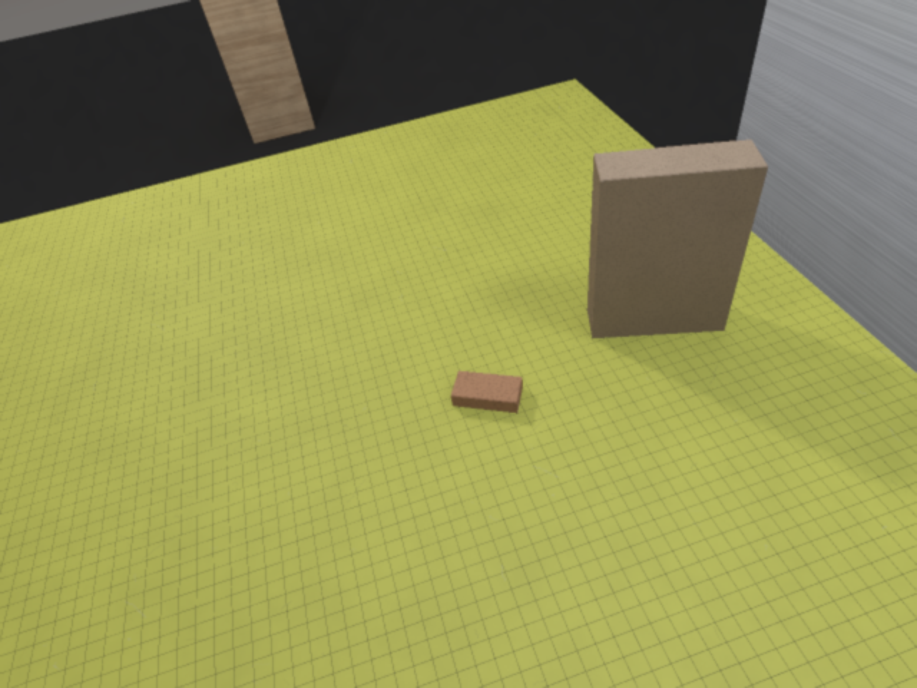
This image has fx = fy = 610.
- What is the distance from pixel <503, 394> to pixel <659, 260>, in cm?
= 17.5
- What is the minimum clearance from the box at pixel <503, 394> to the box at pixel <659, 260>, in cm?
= 8.8
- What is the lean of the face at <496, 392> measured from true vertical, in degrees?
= 89
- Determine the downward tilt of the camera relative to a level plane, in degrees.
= 45
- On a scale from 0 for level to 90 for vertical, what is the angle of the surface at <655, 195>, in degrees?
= 90
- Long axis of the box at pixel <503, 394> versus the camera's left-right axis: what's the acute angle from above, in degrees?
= 13
